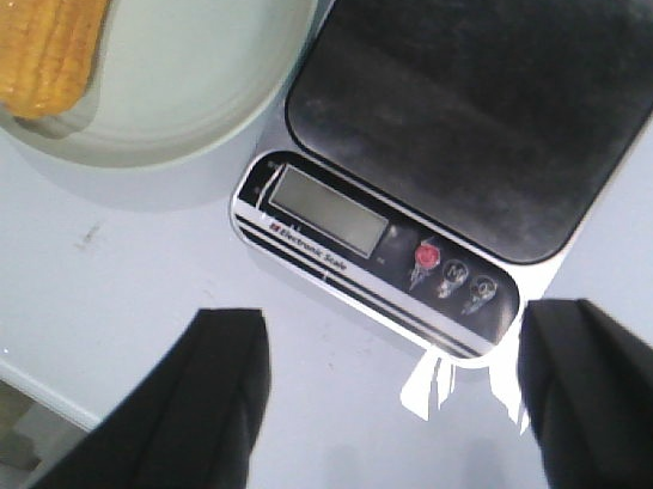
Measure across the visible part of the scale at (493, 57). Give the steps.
True span ≈ 13.4 cm
Edge pixels: (327, 18), (605, 182)
Span in the image = sqrt((605 - 327)^2 + (182 - 18)^2) = 323 px
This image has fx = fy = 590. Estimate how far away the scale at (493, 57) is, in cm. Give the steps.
Distance = focal length * true span / span in the image = 590 * 13.4 / 323 = 24.5 cm
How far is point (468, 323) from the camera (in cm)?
26.9
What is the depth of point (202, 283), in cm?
30.3
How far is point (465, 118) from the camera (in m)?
0.247
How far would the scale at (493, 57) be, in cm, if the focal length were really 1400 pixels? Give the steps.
Distance = focal length * true span / span in the image = 1400 * 13.4 / 323 = 58.1 cm
